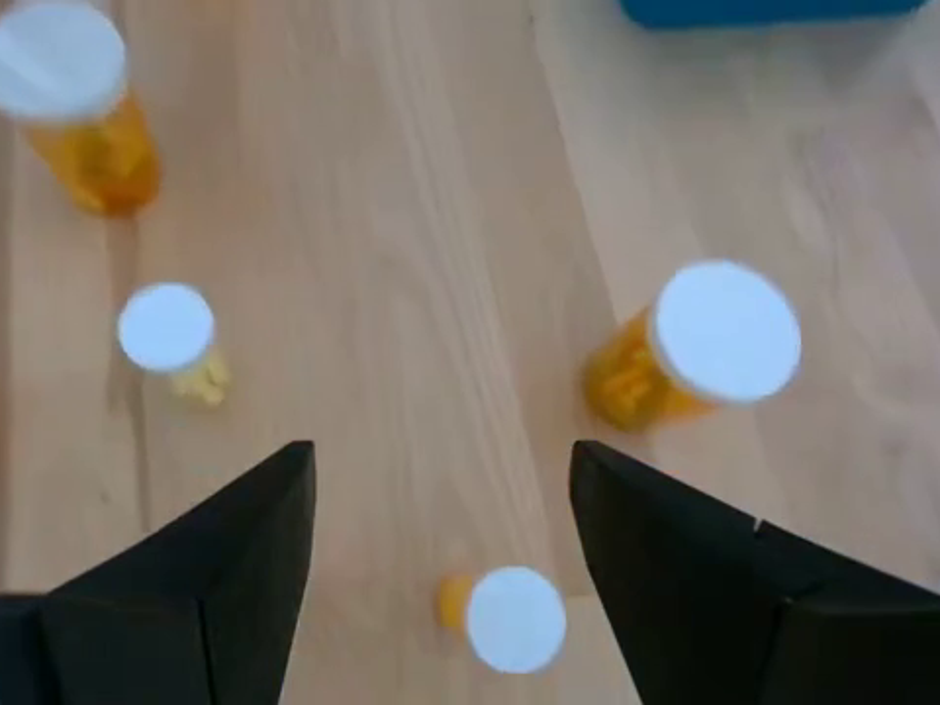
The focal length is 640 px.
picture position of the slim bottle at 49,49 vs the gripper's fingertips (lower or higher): higher
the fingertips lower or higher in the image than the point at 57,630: higher
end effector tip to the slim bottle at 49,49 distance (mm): 185
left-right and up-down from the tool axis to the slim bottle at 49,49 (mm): left by 115, up by 76
